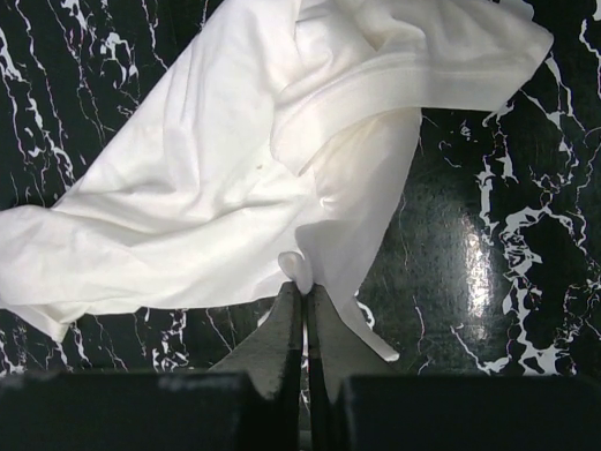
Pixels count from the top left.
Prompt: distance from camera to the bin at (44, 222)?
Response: no bin in this image

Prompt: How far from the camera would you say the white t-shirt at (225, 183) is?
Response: 363 mm

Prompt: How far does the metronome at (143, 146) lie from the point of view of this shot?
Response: metronome not found

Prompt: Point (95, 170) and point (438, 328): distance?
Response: 333 mm

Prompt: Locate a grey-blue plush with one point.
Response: not in the image

